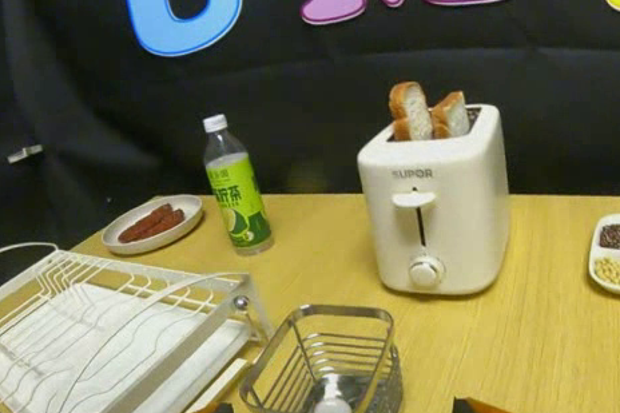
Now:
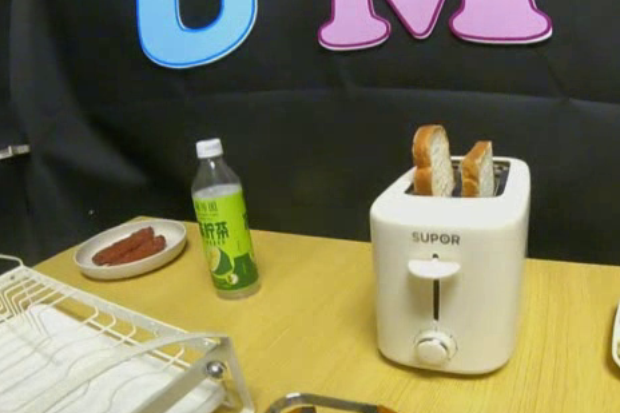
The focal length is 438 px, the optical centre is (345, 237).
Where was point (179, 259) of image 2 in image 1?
[198, 228]
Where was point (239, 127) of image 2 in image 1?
[239, 103]
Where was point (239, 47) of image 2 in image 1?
[230, 31]
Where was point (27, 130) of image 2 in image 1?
[37, 131]
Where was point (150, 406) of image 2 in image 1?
[183, 345]
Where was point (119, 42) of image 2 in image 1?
[115, 38]
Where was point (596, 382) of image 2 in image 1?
[576, 297]
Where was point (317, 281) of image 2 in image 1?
[323, 231]
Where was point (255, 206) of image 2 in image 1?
[262, 171]
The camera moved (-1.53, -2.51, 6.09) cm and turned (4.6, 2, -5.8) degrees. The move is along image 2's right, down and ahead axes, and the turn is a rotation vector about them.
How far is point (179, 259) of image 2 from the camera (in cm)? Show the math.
Same point in image 1: (198, 228)
Lens distortion: too large to triangulate
Depth by eye ≈ 63.7 cm
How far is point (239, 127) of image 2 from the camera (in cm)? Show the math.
Same point in image 1: (239, 103)
Lens distortion: too large to triangulate
Depth by eye ≈ 69.9 cm
